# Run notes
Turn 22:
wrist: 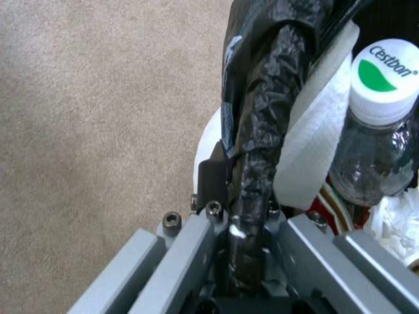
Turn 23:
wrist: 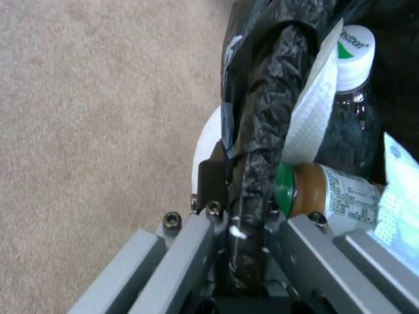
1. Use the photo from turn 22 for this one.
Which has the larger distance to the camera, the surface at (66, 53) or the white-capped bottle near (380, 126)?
For the surface at (66, 53) versus the white-capped bottle near (380, 126), the deeper object is the surface at (66, 53).
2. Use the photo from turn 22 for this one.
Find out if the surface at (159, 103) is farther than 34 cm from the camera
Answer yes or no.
Yes.
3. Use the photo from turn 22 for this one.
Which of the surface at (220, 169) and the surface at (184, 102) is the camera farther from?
Between the surface at (184, 102) and the surface at (220, 169), the one that lies farther from the camera is the surface at (184, 102).
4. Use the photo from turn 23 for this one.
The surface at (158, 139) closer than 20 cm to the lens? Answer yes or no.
No.
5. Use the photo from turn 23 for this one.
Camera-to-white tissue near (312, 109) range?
Seen from the camera, the white tissue near (312, 109) lies at a depth of 12.7 cm.
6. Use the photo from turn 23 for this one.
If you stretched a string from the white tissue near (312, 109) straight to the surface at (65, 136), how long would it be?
The 3D distance between the white tissue near (312, 109) and the surface at (65, 136) comes to 47.0 cm.
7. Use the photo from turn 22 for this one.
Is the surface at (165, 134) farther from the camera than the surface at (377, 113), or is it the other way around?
Measured from the camera, the farther of the surface at (165, 134) and the surface at (377, 113) is the surface at (165, 134).
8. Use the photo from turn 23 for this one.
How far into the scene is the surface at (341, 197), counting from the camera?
The estimated depth of the surface at (341, 197) from the camera is 14.3 cm.
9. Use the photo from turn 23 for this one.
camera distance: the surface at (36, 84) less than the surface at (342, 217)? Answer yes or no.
No.
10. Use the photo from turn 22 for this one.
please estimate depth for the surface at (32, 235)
Seen from the camera, the surface at (32, 235) lies at a depth of 40.1 cm.
